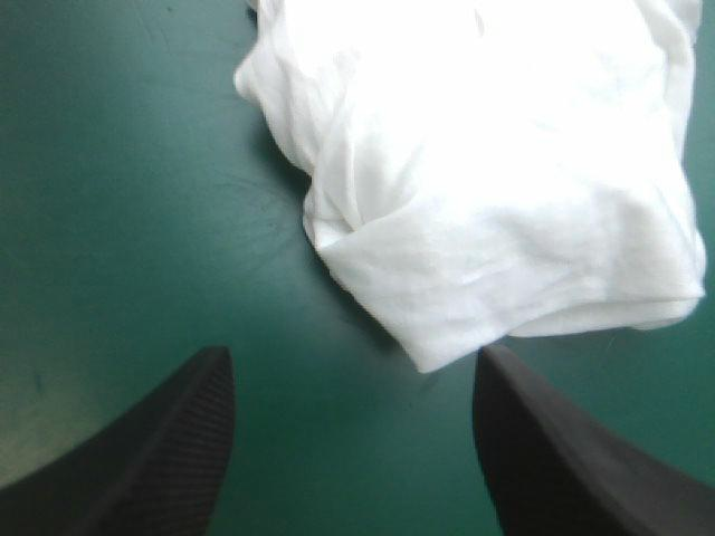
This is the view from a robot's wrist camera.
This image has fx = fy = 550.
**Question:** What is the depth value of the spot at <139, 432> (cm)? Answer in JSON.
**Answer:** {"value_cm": 8.2}

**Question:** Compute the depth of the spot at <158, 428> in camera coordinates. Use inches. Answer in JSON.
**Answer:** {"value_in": 3.3}

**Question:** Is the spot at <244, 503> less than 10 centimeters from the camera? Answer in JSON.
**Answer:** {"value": false}

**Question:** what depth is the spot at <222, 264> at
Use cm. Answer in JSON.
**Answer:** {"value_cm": 20.8}

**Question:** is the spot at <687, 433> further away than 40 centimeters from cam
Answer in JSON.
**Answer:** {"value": false}

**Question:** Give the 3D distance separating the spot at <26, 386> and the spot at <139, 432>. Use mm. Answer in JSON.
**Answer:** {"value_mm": 140}

